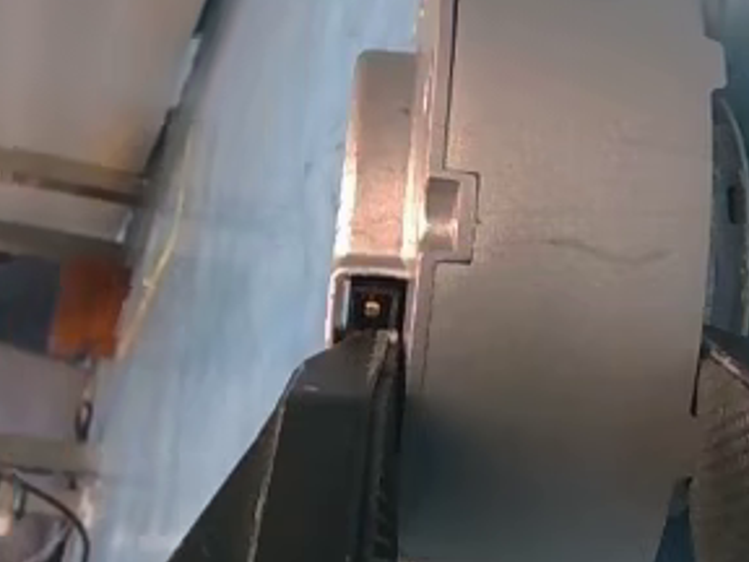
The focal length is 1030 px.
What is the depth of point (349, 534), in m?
0.07
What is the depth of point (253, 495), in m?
0.07
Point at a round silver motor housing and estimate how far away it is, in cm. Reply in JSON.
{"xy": [537, 180], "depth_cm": 9.2}
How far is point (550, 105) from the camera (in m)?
0.10
